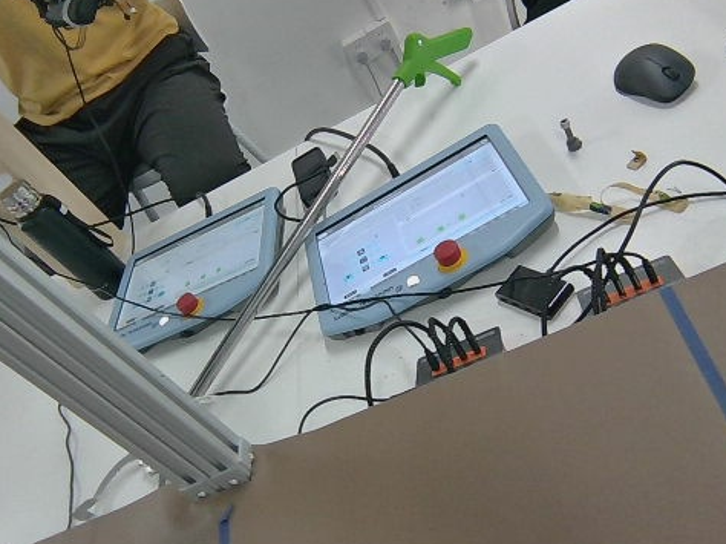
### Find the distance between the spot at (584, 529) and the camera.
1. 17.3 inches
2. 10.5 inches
1.

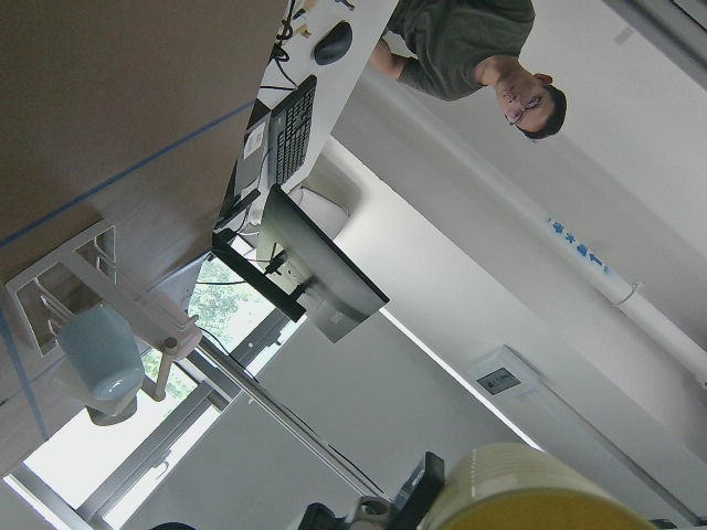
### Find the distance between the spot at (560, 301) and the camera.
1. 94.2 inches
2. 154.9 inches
1.

